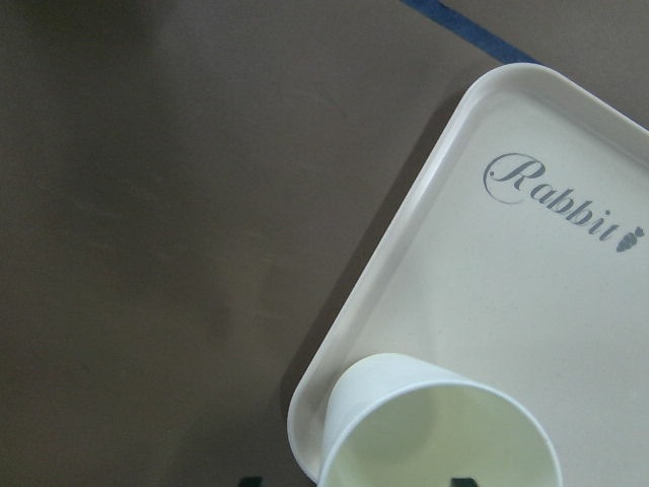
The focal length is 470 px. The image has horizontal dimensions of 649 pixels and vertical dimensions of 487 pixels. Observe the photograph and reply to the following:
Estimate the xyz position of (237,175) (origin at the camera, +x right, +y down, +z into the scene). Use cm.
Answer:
(-4.1, -3.4, 22.3)

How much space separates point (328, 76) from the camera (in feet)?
0.743

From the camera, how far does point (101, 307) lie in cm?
21.8

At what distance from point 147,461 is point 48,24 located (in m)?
0.207

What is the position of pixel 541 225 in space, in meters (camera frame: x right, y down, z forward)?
(0.107, -0.010, 0.234)

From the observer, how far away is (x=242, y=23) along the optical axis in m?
0.223

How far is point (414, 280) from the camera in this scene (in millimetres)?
229

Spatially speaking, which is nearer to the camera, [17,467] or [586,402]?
[17,467]

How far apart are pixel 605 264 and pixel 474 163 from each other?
0.277 feet

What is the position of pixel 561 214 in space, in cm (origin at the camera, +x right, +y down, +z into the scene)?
(11.8, -1.6, 23.5)

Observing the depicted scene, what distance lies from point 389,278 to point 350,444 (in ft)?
0.265

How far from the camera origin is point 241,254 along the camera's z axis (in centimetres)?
22.3

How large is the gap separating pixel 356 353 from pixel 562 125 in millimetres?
152

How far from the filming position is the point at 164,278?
220mm

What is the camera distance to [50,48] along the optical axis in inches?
8.49

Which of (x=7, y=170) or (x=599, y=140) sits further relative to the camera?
(x=599, y=140)

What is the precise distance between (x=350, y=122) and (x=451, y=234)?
0.241 feet

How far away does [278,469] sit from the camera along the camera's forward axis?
22.5 centimetres

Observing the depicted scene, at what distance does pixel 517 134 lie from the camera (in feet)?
0.764
